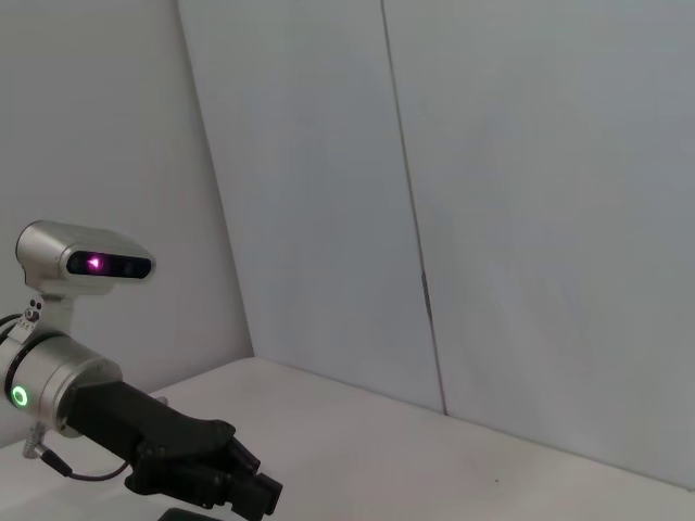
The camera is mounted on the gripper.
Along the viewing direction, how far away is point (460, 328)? 63.5 centimeters
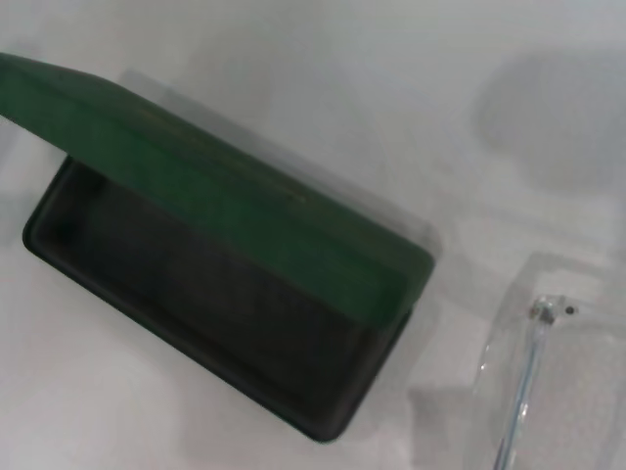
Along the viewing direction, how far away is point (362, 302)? 16.5 centimeters
